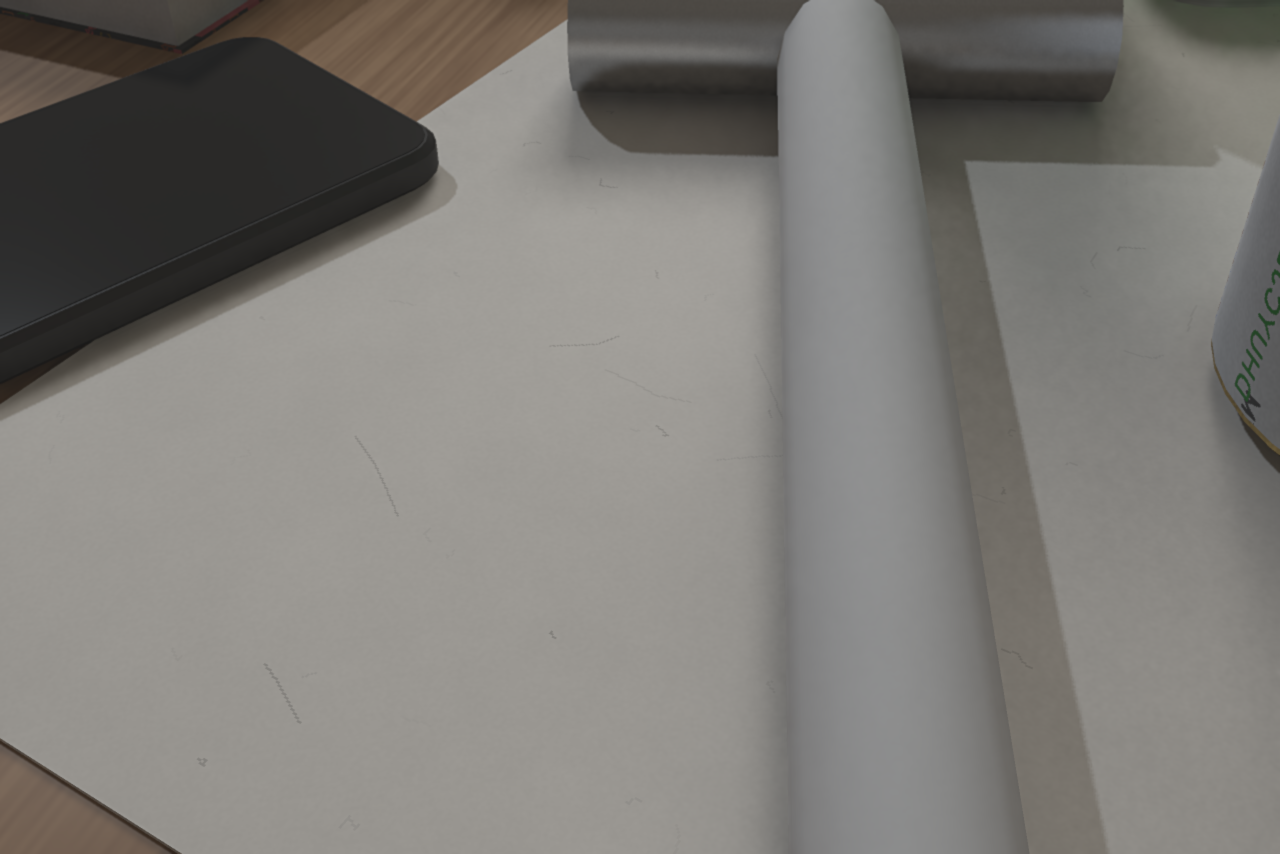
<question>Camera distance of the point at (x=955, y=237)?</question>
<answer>Depth: 0.260 meters.</answer>
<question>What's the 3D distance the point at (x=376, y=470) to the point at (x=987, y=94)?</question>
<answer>About 0.155 meters apart.</answer>
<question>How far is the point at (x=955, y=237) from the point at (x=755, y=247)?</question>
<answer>0.037 meters or so.</answer>
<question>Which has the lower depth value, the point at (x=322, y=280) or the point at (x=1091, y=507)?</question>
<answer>The closer one is the point at (x=1091, y=507).</answer>
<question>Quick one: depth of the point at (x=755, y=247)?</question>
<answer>I'd estimate 0.258 meters.</answer>
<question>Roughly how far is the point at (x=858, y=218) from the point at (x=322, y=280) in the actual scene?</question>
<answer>Around 0.096 meters, point to point.</answer>
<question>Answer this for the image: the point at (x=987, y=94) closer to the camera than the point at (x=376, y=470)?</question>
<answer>No.</answer>
